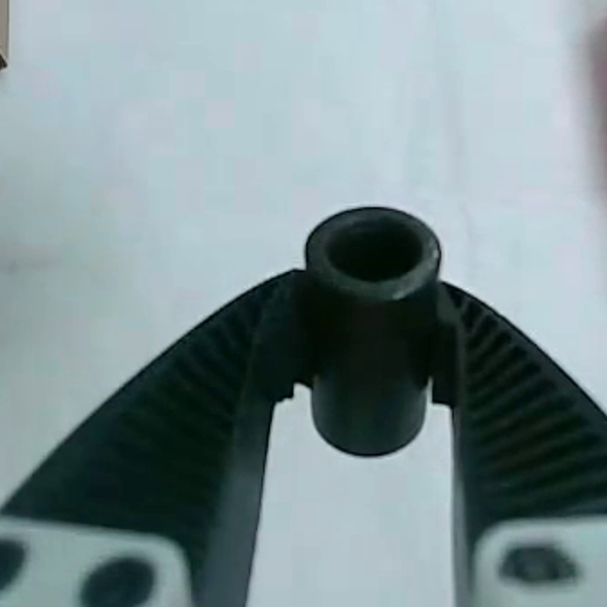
Find the true width of the black cylindrical sleeve.
Answer:
2.1 centimeters
Give an estimate of the overall length of the black cylindrical sleeve.
A. 7.6 centimeters
B. 4.3 centimeters
Answer:
B
Where along the depth axis is the black cylindrical sleeve, counting from the camera?
A. 5.9 centimeters
B. 12.7 centimeters
C. 2.7 centimeters
Answer:
B
